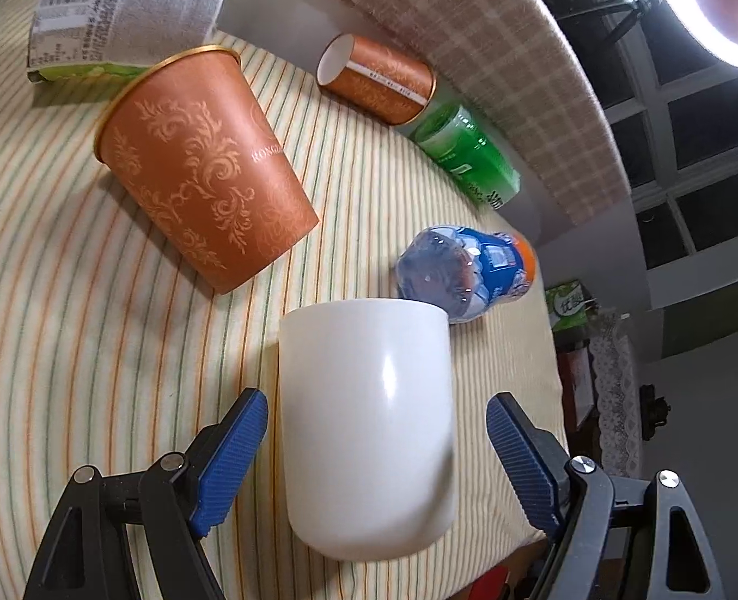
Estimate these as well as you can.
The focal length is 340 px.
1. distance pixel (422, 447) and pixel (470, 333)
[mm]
approx. 190 mm
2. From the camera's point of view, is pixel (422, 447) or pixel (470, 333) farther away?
pixel (470, 333)
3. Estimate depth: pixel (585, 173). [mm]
approx. 373 mm
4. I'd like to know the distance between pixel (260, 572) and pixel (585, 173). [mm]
approx. 533 mm
